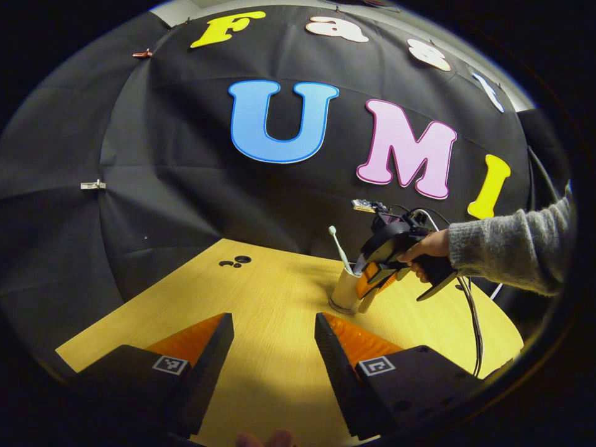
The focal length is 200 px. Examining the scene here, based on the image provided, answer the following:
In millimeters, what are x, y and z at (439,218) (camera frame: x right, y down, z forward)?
(525, -26, 598)

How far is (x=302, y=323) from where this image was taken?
0.362m

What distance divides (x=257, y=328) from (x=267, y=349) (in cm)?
5.9

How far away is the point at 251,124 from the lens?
1.700 feet

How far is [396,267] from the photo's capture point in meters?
0.321

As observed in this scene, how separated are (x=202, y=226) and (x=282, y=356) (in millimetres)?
584

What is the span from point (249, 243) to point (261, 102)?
0.572 meters

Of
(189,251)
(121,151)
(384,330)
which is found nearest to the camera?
(384,330)

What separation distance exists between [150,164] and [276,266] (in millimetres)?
591

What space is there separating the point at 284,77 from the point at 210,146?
0.352 meters

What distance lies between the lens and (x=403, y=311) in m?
0.416

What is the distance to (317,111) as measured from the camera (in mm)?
502

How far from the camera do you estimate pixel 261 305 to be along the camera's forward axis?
1.298ft

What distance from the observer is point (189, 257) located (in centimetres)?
67.1

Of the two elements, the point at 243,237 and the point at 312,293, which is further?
the point at 243,237

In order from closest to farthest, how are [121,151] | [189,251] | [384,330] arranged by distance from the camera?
[384,330] < [121,151] < [189,251]

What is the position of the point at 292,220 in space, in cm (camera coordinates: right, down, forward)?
(-1.8, -1.1, 67.9)

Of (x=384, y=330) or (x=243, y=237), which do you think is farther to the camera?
(x=243, y=237)

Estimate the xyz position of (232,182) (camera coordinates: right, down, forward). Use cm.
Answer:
(-21.2, -15.3, 61.3)

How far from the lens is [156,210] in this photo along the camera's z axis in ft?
1.862

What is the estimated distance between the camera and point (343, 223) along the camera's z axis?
66.1cm

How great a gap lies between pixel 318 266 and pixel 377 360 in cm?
59.7
